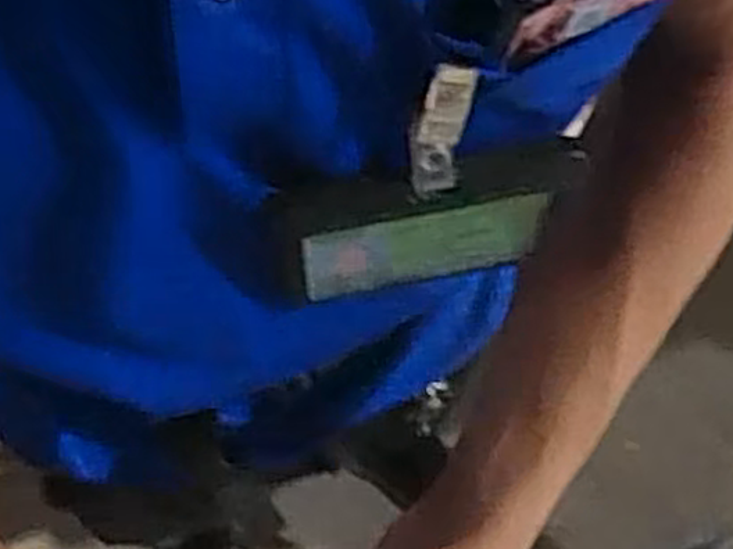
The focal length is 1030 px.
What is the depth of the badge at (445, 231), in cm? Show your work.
Opposite edges: (274, 227), (573, 168)
Real size: about 10.1 cm
Size in pixels = sqrt((573 - 274)^2 + (227 - 168)^2) = 305 px
Depth = focal length * real size / size in pixels = 1030 * 10.1 / 305 = 34.1 cm
